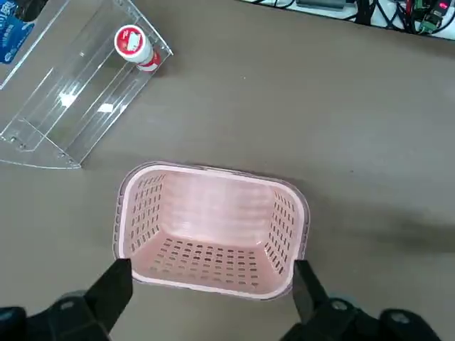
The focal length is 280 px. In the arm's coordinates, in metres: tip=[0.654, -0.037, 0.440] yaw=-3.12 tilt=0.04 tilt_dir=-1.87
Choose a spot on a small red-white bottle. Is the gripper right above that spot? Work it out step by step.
Small red-white bottle: at (133, 45)
Spot straight below the gripper: (225, 180)
Offset right in the picture ≈ -0.150 m
Offset up in the picture ≈ 0.236 m
Picture right, in the arm's axes = (cos(yaw), sin(yaw)) = (cos(-3.12), sin(-3.12)) = (-1.000, -0.022)
Picture up, in the arm's axes = (-sin(yaw), cos(yaw)) = (0.022, -1.000)
Move = offset right × picture right + offset up × picture up = -0.150 × (-1.000, -0.022) + 0.236 × (0.022, -1.000) = (0.155, -0.233) m
Goal = tip + move = (0.654, -0.037) + (0.155, -0.233) = (0.809, -0.270) m
Distance to move = √(0.155² + (-0.233)²) = 0.280 m
Lined up (within 0.02 m)? 0.280 ≥ 0.02, so no
